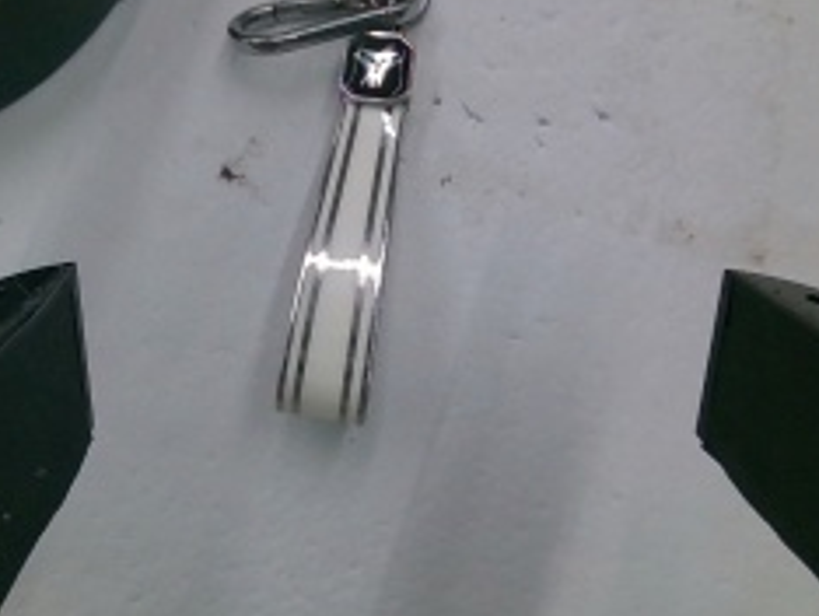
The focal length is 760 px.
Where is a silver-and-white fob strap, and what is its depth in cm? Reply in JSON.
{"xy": [337, 299], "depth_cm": 15.0}
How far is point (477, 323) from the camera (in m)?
0.168
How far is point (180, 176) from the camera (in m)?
0.182
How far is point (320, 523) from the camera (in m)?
0.159
